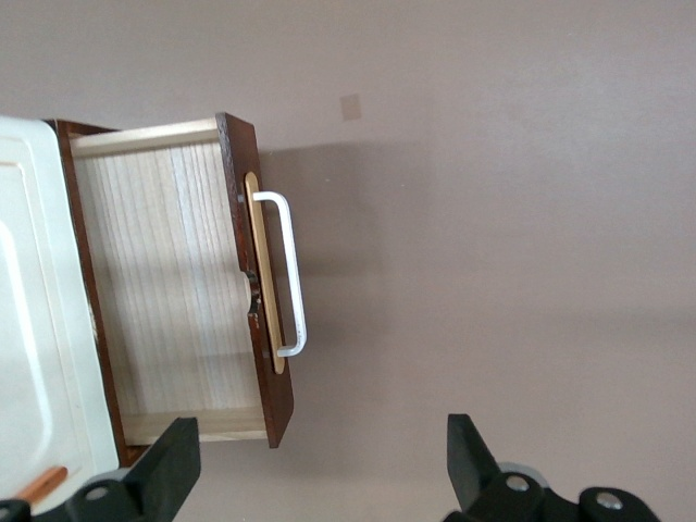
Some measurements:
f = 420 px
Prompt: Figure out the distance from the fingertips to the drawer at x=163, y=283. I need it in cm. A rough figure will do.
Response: 35 centimetres

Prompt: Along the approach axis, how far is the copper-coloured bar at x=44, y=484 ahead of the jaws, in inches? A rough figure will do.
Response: 6 inches

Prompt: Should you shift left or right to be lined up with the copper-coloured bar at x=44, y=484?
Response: Left

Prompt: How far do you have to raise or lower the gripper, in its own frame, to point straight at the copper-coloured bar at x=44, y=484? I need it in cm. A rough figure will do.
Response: 15 centimetres down

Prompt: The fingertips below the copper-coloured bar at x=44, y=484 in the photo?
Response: No

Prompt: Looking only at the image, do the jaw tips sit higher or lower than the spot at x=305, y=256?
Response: Lower

